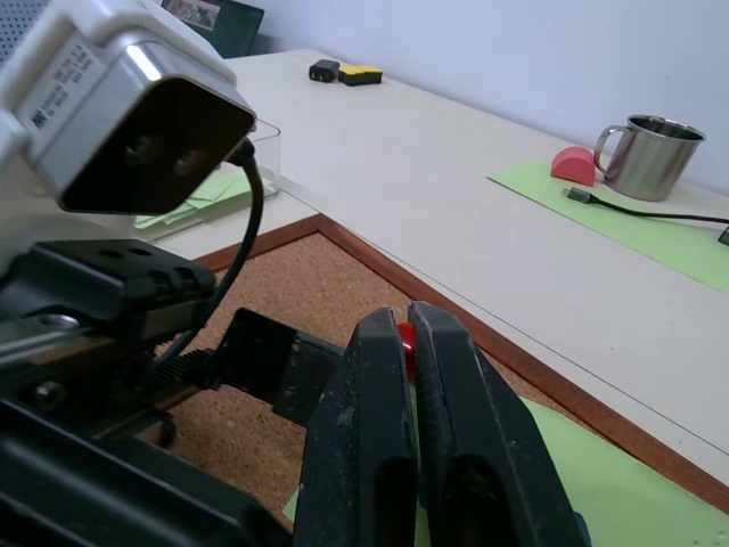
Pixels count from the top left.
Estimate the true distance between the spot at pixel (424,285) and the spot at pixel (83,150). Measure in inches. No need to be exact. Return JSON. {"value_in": 9}
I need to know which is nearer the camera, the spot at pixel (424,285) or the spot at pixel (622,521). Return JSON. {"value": "spot at pixel (622,521)"}
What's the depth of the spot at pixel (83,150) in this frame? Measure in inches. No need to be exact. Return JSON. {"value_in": 3}
